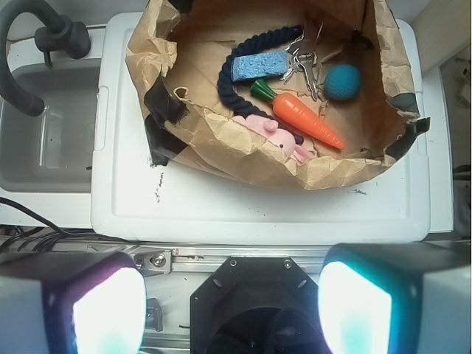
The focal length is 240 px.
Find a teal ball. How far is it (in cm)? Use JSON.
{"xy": [343, 82], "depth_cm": 26.5}
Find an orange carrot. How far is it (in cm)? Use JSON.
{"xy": [307, 122], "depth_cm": 27.4}
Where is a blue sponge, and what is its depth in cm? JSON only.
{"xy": [259, 66], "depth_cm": 27.4}
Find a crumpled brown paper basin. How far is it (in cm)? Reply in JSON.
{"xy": [221, 141], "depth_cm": 17.8}
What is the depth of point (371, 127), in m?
0.27
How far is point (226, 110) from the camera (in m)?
0.29
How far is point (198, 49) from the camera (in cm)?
29.7
